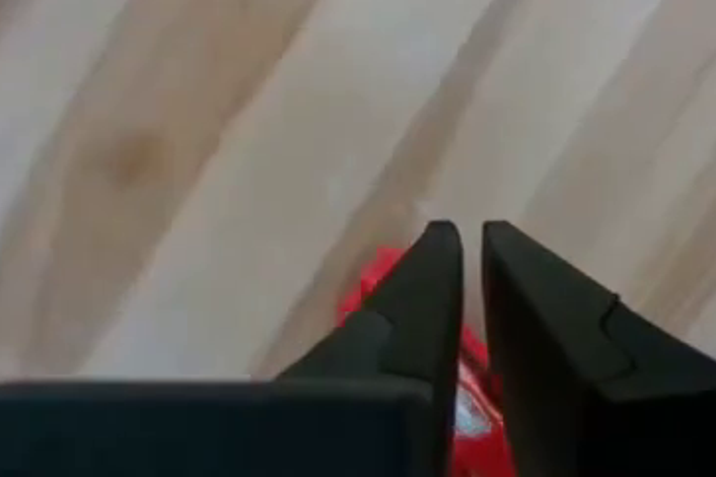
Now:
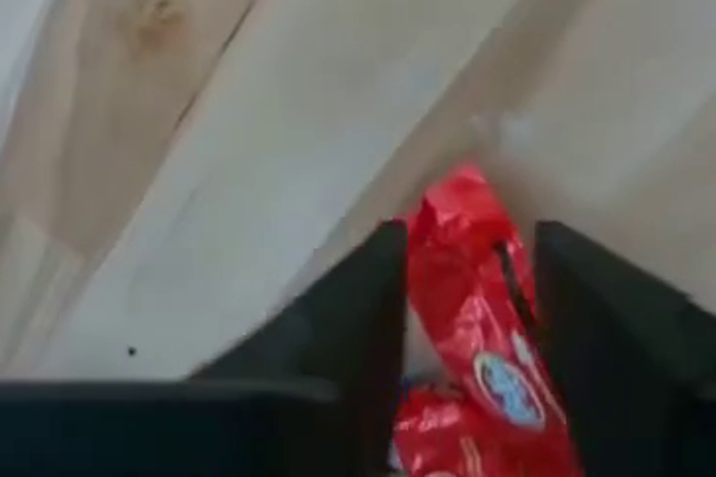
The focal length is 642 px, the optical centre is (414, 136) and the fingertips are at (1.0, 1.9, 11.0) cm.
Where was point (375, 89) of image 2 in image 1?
[318, 193]
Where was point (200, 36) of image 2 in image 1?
[174, 167]
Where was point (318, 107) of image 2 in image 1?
[273, 213]
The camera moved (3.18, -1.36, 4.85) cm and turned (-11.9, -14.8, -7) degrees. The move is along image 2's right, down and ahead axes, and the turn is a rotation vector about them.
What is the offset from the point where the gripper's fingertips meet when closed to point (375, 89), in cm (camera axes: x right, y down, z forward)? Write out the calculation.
Same point in image 1: (318, 193)
Lens distortion: small
Corrected for the turn = (318, 193) rotated by (11.9, 14.8, 7) degrees = (487, 57)
Shift in x = 487 - 375 = 112 px
Pixels from centre = 487 - 414 = 73 px
Depth = (focal length * move right - pixels from centre * move ahead) / shift = (642 * 3.18 - 73 * 4.85) / 112 = (2041.56 - 354.05) / 112 = 1687.51 / 112 = 15.1 cm
Right of the camera = (x - centre x) * depth / focal length = (375 - 414) * 15.1 / 642 = -0.9 cm
Down from the camera = (y - centre y) * depth / focal length = (89 - 136) * 15.1 / 642 = -1.1 cm
Offset = (right, down, depth) - fingertips = (-0.9, -1.1, 15.1) - (1.0, 1.9, 11.0) = (-1.9, -3.0, 4.1) cm
Would closing now pinch that exact spot? no
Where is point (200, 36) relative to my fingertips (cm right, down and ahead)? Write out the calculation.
Same point in image 1: (174, 167)
Lens distortion: small
Corrected for the turn = (174, 167) rotated by (11.9, 14.8, 7) degrees = (354, 16)
Shift in x = 354 - 200 = 154 px
Pixels from centre = 354 - 414 = -60 px
Depth = (focal length * move right - pixels from centre * move ahead) / shift = (642 * 3.18 - (-60) * 4.85) / 154 = (2041.56 - (-291)) / 154 = 2332.56 / 154 = 15.1 cm
Right of the camera = (x - centre x) * depth / focal length = (200 - 414) * 15.1 / 642 = -5.0 cm
Down from the camera = (y - centre y) * depth / focal length = (36 - 136) * 15.1 / 642 = -2.4 cm
Offset = (right, down, depth) - fingertips = (-5.0, -2.4, 15.1) - (1.0, 1.9, 11.0) = (-6.0, -4.3, 4.1) cm
Would closing now pinch that exact spot? no
